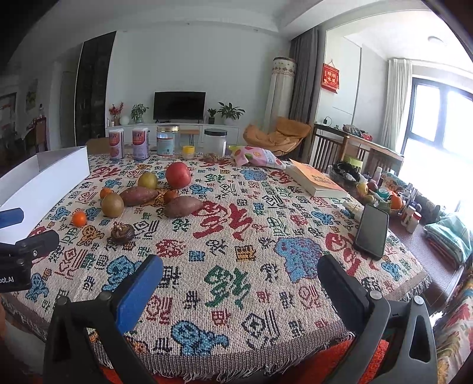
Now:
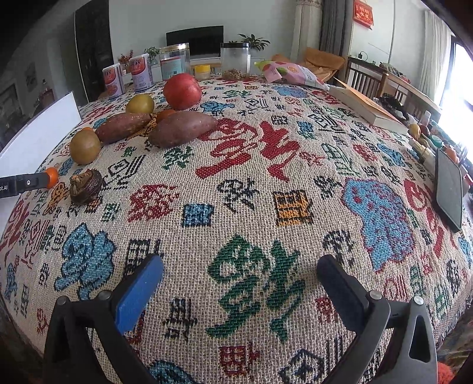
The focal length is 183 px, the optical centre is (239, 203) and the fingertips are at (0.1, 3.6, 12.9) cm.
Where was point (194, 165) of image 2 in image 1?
[191, 230]
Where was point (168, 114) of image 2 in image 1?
[174, 197]
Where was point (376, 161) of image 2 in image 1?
[306, 224]
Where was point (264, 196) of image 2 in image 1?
[230, 248]
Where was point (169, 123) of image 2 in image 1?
[176, 204]
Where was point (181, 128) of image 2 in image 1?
[183, 207]
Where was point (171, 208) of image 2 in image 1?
[182, 252]
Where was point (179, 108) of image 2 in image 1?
[175, 188]
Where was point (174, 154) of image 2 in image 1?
[178, 222]
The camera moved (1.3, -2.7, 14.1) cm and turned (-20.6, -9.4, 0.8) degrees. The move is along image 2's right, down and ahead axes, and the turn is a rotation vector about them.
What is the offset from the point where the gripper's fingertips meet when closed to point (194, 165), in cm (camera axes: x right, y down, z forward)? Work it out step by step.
Same point in image 1: (191, 230)
Lens distortion: small
Without the rotation = (191, 230) rotated by (20.6, 9.4, -0.8) degrees = (222, 164)
Parallax in x = 222 - 194 = 28 px
Pixels from centre = 222 - 239 = -17 px
Depth = (focal length * move right - pixels from centre * move ahead) / parallax = (183 * 1.3 - (-17) * 14.1) / 28 = (237.9 - (-239.7)) / 28 = 477.6 / 28 = 17.1 cm
Right of the camera ~ -4.4 cm
Down from the camera ~ -3.7 cm
From the fingertips = (right, down, depth) - fingertips = (-4.4, -3.7, 17.1) - (0.1, 3.6, 12.9) = (-4.5, -7.3, 4.2) cm
Between the fingers? no
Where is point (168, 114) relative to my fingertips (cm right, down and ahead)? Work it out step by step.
Same point in image 1: (174, 197)
Lens distortion: too large to triangulate
Depth by eye ~ 21.0 cm
Right of the camera ~ -9.4 cm
Down from the camera ~ -11.9 cm
From the fingertips = (right, down, depth) - fingertips = (-9.4, -11.9, 21.0) - (0.1, 3.6, 12.9) = (-9.5, -15.5, 8.1) cm
Between the fingers? no
